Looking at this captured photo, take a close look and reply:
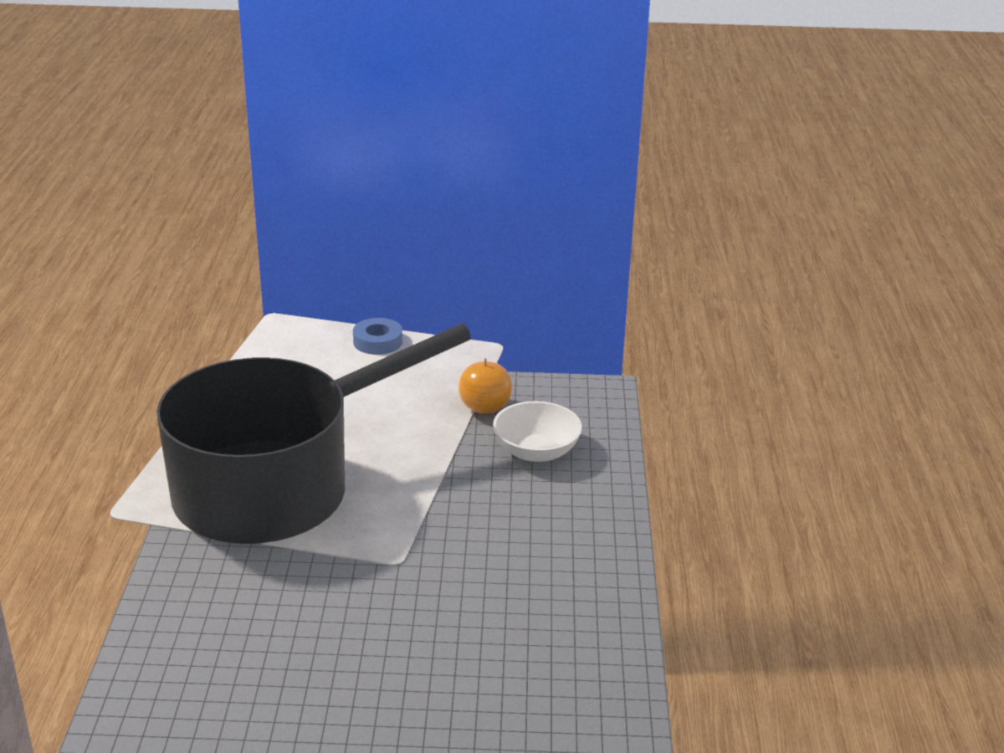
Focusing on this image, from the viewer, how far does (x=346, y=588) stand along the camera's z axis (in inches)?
56.11

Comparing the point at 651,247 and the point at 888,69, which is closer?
the point at 651,247

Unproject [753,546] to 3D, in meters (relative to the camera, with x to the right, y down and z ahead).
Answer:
(0.521, 0.353, 2.878)

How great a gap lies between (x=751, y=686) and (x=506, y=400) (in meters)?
1.092

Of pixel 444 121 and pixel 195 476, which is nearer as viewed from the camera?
pixel 195 476

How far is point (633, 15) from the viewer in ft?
6.259

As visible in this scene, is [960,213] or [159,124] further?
[159,124]

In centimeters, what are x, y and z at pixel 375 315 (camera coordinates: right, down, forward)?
(-19.8, -9.6, 216.6)

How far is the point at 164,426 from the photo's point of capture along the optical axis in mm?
1514

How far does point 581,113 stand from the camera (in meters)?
1.984

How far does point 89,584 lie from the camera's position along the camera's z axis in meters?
2.735

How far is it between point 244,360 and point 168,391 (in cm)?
10.1

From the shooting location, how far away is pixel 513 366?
7.238ft

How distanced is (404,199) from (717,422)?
4.692 ft

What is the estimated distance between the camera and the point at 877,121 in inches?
196.23

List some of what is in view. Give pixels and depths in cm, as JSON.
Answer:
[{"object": "bowl", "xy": [537, 430], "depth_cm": 167.0}]

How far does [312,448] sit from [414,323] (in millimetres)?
738

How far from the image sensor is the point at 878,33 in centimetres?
587.6
